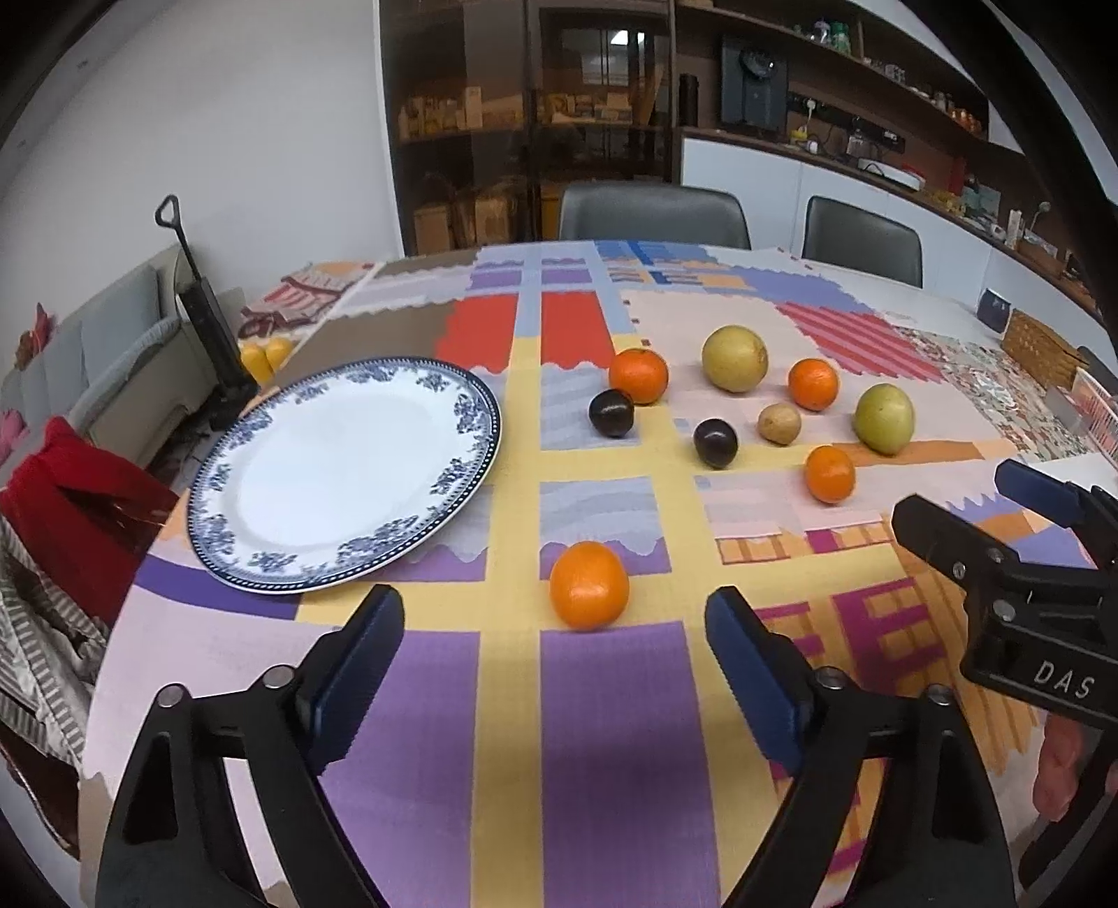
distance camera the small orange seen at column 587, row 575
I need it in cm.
Close to 16.1 centimetres.
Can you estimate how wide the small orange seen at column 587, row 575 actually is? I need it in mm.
It's about 31 millimetres across.
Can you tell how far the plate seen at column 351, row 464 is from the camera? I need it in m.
Roughly 0.245 metres.
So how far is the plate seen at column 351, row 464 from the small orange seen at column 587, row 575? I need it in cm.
Approximately 16.8 centimetres.
